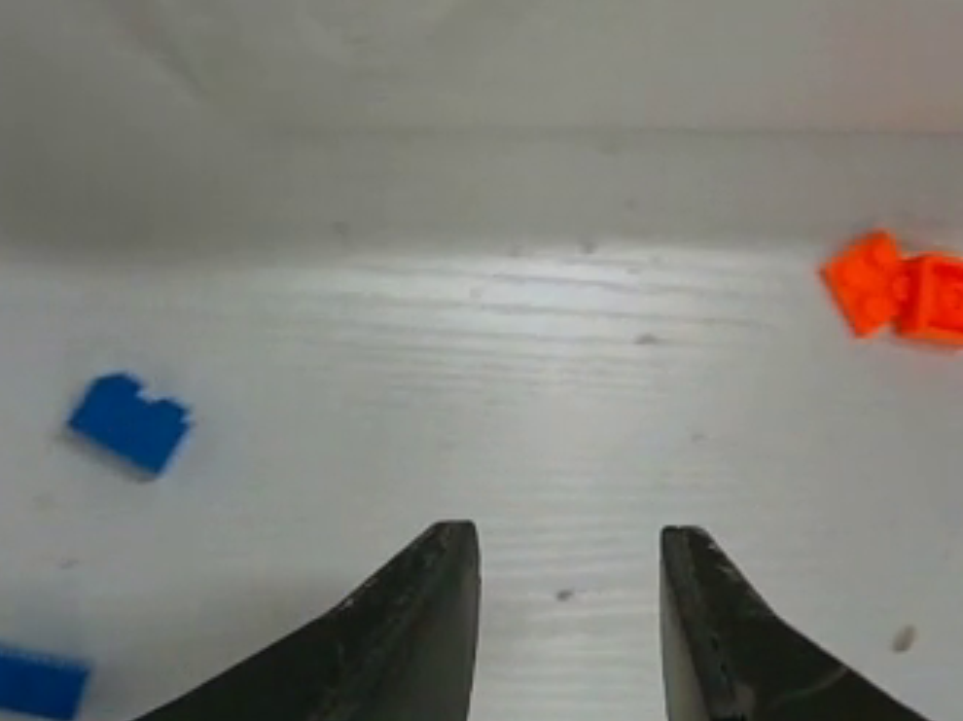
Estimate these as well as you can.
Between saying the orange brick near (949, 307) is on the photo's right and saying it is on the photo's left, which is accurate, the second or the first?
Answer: the first
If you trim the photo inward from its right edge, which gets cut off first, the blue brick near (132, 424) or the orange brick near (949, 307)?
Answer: the orange brick
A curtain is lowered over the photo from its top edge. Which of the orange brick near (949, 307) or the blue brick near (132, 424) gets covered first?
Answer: the orange brick
